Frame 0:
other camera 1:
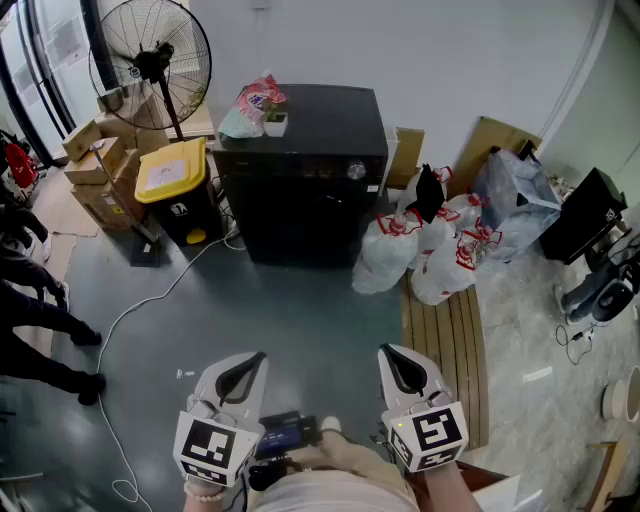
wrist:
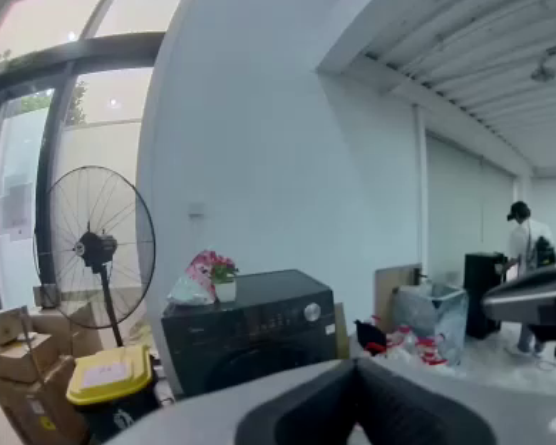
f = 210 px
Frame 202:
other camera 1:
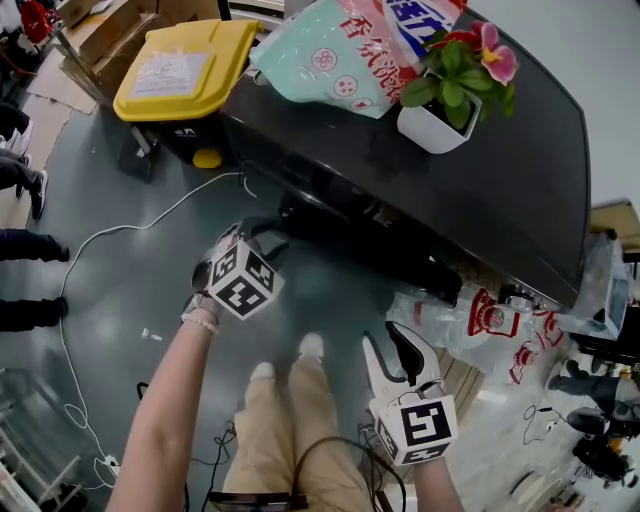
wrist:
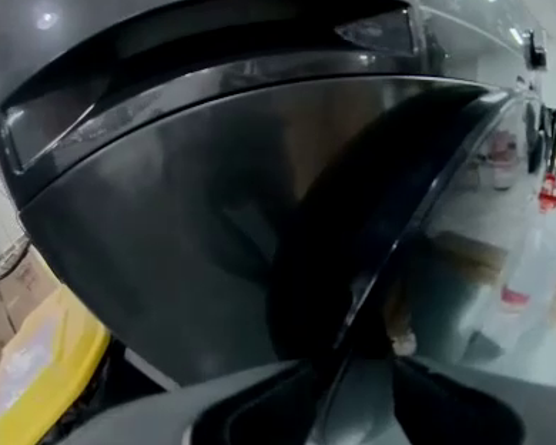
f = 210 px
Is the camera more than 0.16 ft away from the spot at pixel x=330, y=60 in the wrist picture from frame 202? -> Yep.
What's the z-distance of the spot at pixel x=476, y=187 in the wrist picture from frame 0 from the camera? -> The spot at pixel x=476, y=187 in the wrist picture from frame 0 sits about 7.5 ft away.
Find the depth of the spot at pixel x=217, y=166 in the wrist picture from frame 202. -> Roughly 0.3 ft.
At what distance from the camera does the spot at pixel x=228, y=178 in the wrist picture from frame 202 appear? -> Estimated at 0.3 ft.
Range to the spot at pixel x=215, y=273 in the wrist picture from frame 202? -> About 0.4 ft.
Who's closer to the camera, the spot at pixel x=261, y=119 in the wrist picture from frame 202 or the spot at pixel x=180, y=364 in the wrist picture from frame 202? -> The spot at pixel x=261, y=119 in the wrist picture from frame 202 is nearer.
